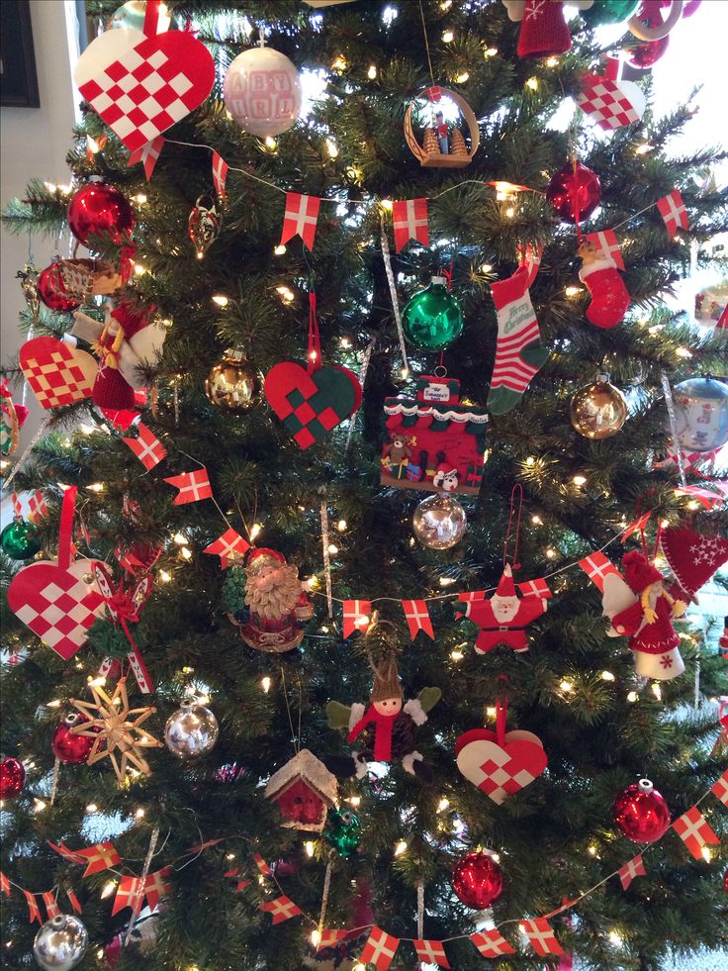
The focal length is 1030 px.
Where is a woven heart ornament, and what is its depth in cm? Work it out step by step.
Pixel: (57, 593)
Edges: (55, 652), (71, 486)
Size in pixels = sqrt((71 - 55)^2 + (652 - 486)^2) = 167 px
Actual size ≈ 16.9 cm
Depth = focal length * actual size / size in pixels = 1030 * 16.9 / 167 = 104.2 cm
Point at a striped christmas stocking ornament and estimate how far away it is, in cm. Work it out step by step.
Pixel: (513, 341)
Edges: (507, 411), (519, 266)
Size in pixels = sqrt((519 - 507)^2 + (411 - 266)^2) = 145 px
Actual size ≈ 13.6 cm
Depth = focal length * actual size / size in pixels = 1030 * 13.6 / 145 = 96.6 cm
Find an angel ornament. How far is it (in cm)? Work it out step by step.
Pixel: (645, 617)
Edges: (624, 556), (667, 680)
Size in pixels = sqrt((667 - 624)^2 + (680 - 556)^2) = 131 px
Actual size ≈ 12.8 cm
Depth = focal length * actual size / size in pixels = 1030 * 12.8 / 131 = 100.6 cm
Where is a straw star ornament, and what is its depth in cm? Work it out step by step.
Pixel: (116, 729)
Edges: (89, 683), (144, 774)
Size in pixels = sqrt((144 - 89)^2 + (774 - 683)^2) = 106 px
Actual size ≈ 11.0 cm
Depth = focal length * actual size / size in pixels = 1030 * 11.0 / 106 = 106.9 cm
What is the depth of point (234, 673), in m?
1.102
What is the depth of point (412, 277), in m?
1.118
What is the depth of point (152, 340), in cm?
102.1
